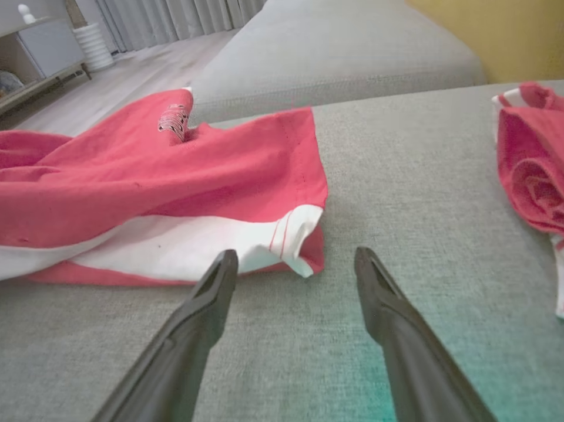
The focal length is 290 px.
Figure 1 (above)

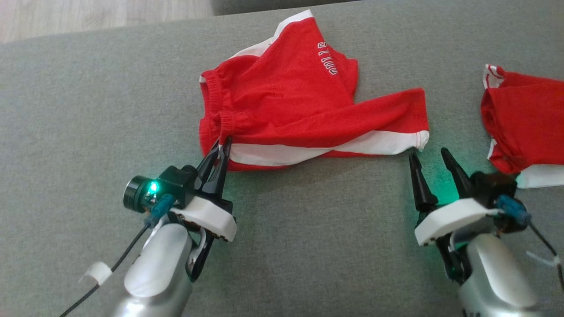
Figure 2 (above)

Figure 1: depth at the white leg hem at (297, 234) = 0.119 meters
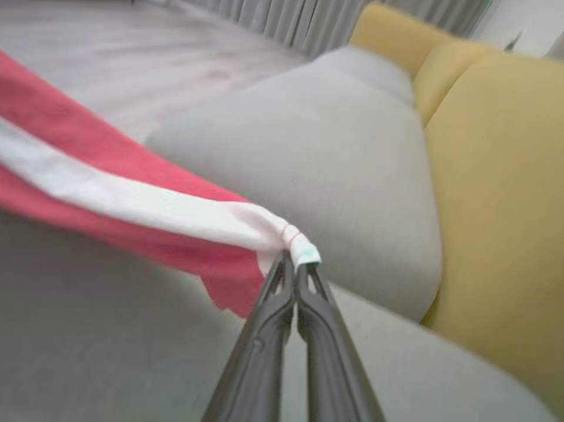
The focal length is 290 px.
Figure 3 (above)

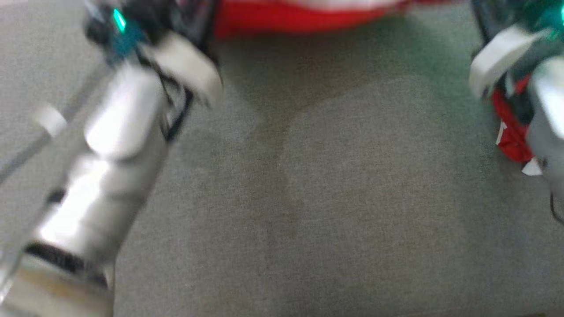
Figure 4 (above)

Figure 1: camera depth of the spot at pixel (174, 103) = 0.269 meters
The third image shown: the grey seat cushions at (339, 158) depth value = 0.556 meters
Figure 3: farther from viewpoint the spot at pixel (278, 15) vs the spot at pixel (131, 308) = The spot at pixel (278, 15)
